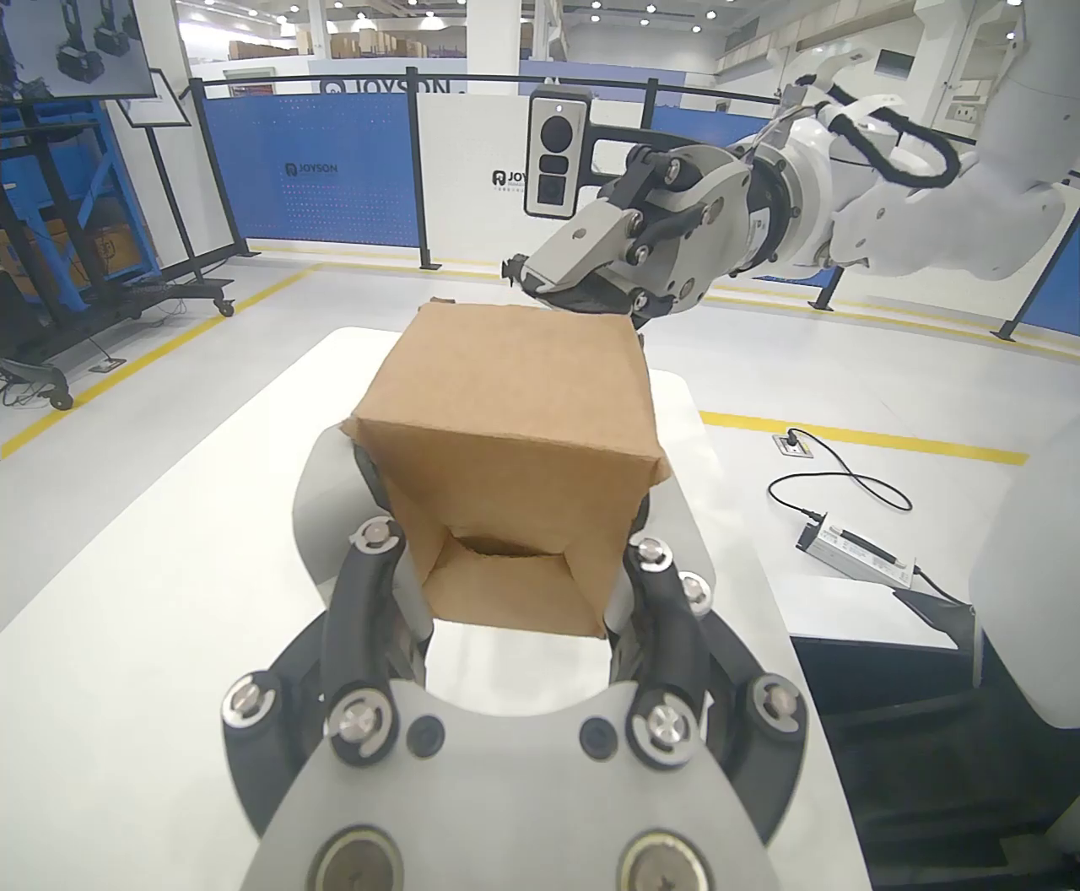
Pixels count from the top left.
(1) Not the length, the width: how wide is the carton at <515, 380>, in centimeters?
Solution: Somewhere near 7.8 centimeters.
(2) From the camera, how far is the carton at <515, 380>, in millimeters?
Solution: Looks like 114 millimeters.
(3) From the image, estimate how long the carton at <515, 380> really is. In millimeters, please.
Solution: Roughly 111 millimeters at its longest.
